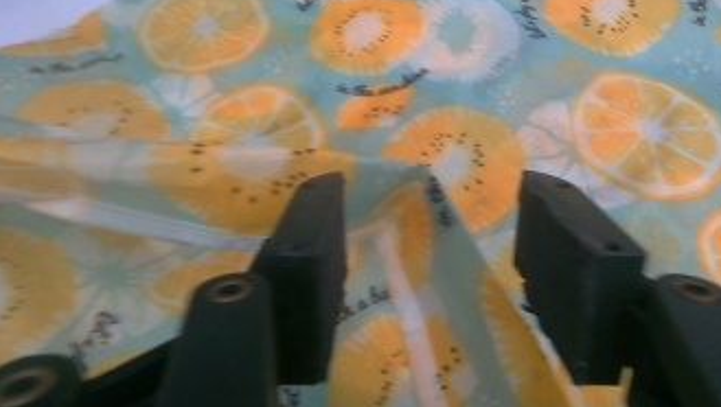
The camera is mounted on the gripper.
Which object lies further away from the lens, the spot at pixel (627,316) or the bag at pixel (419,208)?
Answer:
The bag at pixel (419,208)
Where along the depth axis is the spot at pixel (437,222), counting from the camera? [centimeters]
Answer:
13.9 cm
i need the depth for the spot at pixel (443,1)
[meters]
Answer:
0.185 m
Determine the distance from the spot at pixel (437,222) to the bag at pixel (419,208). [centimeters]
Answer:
0.8 cm
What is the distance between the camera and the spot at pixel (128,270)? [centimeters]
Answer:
14.8 cm
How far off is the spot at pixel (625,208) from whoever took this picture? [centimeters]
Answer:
14.0 cm
